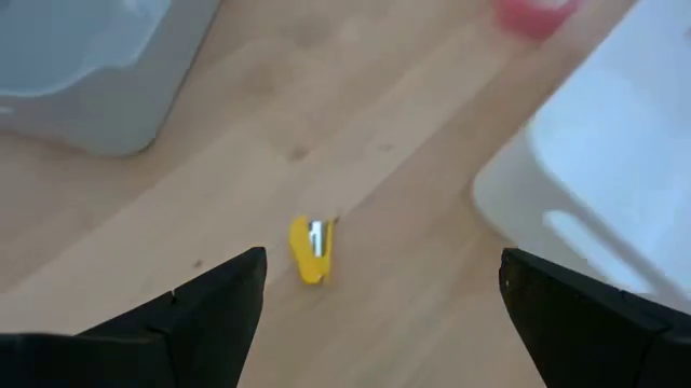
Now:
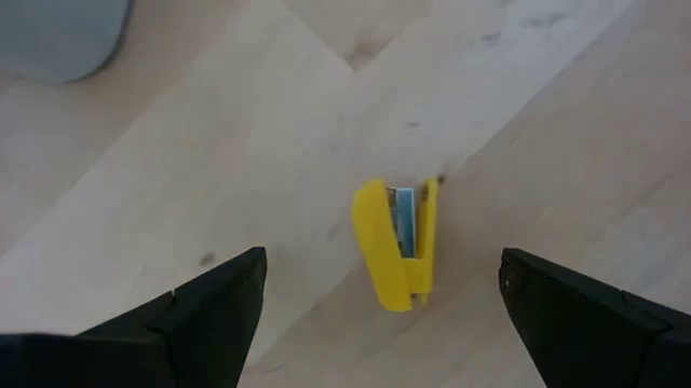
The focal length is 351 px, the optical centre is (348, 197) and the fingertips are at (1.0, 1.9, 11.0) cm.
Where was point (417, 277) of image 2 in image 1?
[323, 265]
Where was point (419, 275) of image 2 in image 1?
[324, 264]
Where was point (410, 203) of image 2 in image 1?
[320, 228]
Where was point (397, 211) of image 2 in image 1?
[312, 233]
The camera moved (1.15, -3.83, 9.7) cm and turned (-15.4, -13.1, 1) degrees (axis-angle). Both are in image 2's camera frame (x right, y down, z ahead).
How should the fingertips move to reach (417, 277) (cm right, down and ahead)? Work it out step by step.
In image 1: (323, 265)
Lens distortion: small
With the camera's turn undone = (323, 265) rotated by (15.4, 13.1, -1) degrees = (404, 169)
Parallax in y = 169 - 277 = -108 px
Pixels from centre = 169 - 197 = -28 px
Depth = (focal length × move down - pixels from centre × move ahead) / parallax = (351 × (-3.83) - (-28) × 9.7) / (-108) = (-1344.33 - (-271.6)) / (-108) = -1072.73 / (-108) = 9.9 cm
Right of the camera = (x - centre x) × depth / focal length = (417 - 348) × 9.9 / 351 = 1.9 cm
Down from the camera = (y - centre y) × depth / focal length = (277 - 197) × 9.9 / 351 = 2.3 cm
From the fingertips = (right, down, depth) - fingertips = (1.9, 2.3, 9.9) - (1.0, 1.9, 11.0) = (0.9, 0.4, -1.1) cm
Would the fingertips close on that exact spot? yes
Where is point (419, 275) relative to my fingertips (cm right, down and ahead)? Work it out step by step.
In image 1: (324, 264)
Lens distortion: small
With the camera's turn undone = (324, 264) rotated by (15.4, 13.1, -1) degrees = (405, 168)
Parallax in y = 168 - 275 = -107 px
Pixels from centre = 168 - 197 = -29 px
Depth = (focal length × move down - pixels from centre × move ahead) / parallax = (351 × (-3.83) - (-29) × 9.7) / (-107) = (-1344.33 - (-281.3)) / (-107) = -1063.03 / (-107) = 9.9 cm
Right of the camera = (x - centre x) × depth / focal length = (419 - 348) × 9.9 / 351 = 2.0 cm
Down from the camera = (y - centre y) × depth / focal length = (275 - 197) × 9.9 / 351 = 2.2 cm
From the fingertips = (right, down, depth) - fingertips = (2.0, 2.2, 9.9) - (1.0, 1.9, 11.0) = (1.0, 0.3, -1.1) cm
Would the fingertips close on that exact spot? yes
